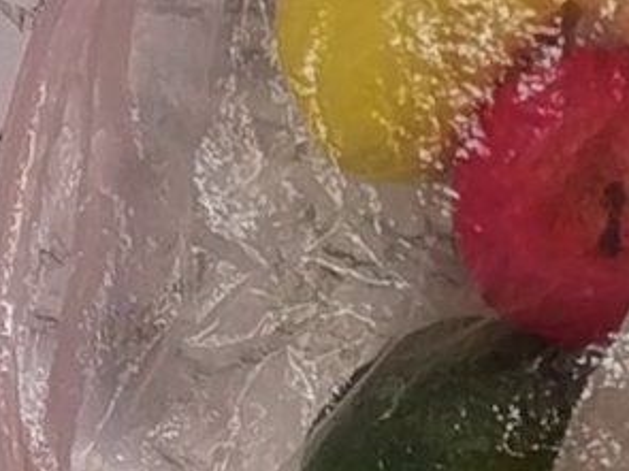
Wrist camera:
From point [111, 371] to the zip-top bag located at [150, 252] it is 1.8 in.
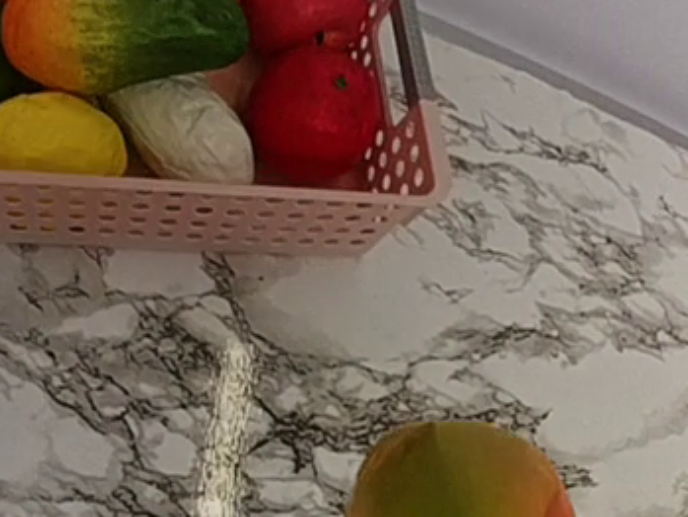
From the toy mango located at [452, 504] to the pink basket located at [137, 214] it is 9.7 in.
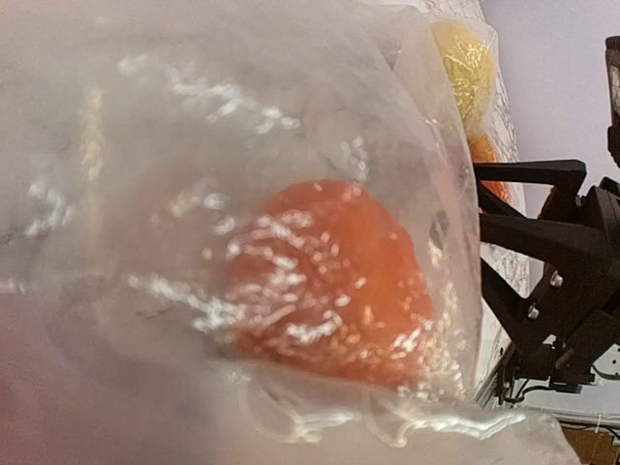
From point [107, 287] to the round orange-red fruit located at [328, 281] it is 3.0 in.
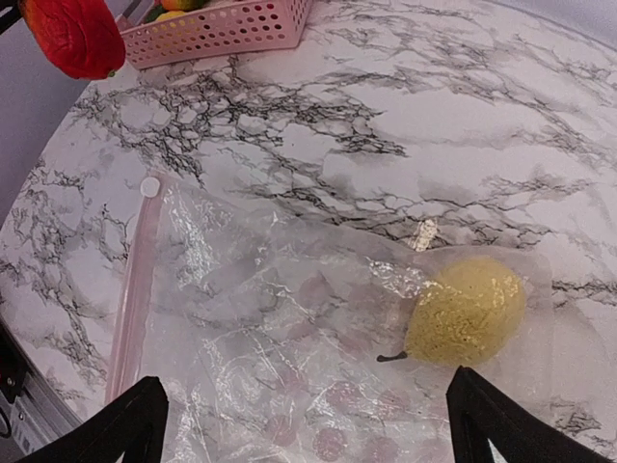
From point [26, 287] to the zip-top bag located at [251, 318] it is 13.4 in.
